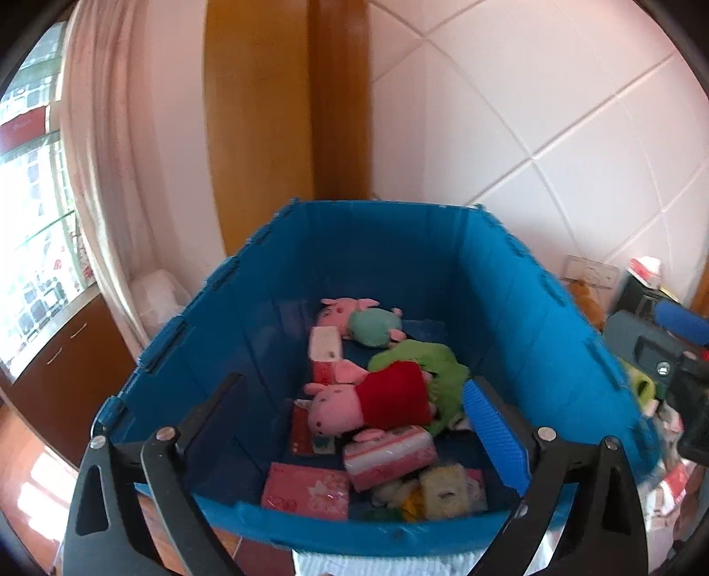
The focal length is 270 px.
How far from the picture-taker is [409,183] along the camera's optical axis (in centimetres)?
69.9

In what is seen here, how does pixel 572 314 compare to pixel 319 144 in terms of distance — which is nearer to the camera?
pixel 572 314

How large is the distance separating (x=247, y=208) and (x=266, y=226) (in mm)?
343

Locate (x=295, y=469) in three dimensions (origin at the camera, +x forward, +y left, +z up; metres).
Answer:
(0.334, 0.085, -0.251)

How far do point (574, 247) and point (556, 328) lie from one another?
0.639m

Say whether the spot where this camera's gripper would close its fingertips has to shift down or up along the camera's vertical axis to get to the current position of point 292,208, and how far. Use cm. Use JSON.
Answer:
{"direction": "up", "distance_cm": 21.1}

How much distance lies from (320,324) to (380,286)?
0.177 m

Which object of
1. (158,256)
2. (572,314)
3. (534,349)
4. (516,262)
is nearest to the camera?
(572,314)

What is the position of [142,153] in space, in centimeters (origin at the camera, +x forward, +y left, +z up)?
(78.6, 91.4, 62.1)

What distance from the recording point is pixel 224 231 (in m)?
0.760

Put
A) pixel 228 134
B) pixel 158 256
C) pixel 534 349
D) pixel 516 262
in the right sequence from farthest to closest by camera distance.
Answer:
1. pixel 158 256
2. pixel 228 134
3. pixel 516 262
4. pixel 534 349

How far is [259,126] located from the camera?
55.6cm

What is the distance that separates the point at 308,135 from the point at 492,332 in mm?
564

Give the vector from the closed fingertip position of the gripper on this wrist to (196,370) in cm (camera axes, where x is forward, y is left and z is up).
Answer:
(9.9, 15.5, -3.8)

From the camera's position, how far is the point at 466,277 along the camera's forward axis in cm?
55.2

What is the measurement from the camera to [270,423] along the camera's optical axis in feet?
1.232

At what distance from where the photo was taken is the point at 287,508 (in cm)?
29.5

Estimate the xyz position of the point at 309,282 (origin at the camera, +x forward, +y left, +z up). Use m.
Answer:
(0.592, 0.097, 0.033)

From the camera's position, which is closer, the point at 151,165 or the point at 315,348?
the point at 315,348

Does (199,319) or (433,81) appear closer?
(199,319)

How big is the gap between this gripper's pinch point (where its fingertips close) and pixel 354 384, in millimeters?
312

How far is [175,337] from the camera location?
0.209m

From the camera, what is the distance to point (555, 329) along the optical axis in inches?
9.39

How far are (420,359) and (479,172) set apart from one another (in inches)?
20.38

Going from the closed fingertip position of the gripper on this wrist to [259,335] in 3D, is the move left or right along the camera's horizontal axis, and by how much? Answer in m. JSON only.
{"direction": "left", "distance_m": 0.133}

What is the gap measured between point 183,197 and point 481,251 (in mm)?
1117

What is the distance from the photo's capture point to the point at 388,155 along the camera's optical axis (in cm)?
67.0
